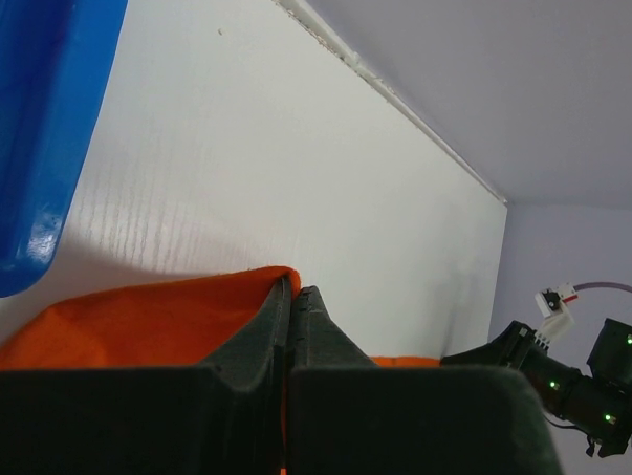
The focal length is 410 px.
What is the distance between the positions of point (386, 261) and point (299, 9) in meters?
0.241

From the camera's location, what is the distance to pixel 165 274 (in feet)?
0.746

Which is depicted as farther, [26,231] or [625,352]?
[625,352]

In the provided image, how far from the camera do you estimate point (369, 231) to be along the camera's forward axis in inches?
15.32

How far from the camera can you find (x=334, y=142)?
13.19 inches

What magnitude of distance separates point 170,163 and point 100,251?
0.059m

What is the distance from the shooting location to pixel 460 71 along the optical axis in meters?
0.351

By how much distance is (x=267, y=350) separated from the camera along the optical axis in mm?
85

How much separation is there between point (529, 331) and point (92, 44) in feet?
1.720

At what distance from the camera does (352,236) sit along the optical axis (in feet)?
1.210

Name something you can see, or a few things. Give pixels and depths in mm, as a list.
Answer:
- cloth (139,321): 196 mm

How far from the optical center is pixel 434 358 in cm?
54.8

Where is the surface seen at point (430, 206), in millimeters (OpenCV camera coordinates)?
(137, -38, 490)

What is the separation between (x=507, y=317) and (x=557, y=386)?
325 millimetres

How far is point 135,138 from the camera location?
0.680 feet

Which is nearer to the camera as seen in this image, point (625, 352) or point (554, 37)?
point (554, 37)

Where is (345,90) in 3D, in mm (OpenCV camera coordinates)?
(24, -121, 338)

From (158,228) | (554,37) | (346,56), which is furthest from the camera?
(346,56)
